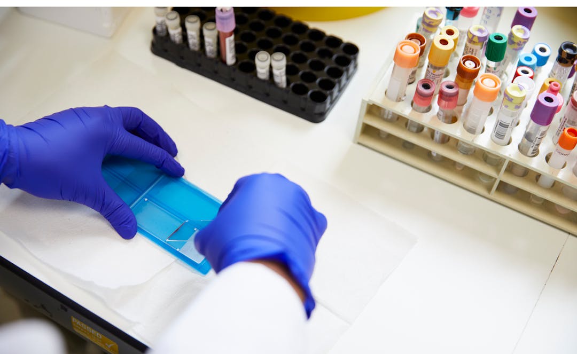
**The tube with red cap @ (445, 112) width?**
15 mm

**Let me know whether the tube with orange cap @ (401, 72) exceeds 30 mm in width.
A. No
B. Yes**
A

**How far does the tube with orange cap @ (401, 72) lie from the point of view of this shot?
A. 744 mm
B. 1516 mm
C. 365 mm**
A

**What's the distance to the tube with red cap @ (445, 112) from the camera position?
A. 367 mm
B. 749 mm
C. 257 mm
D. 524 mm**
B

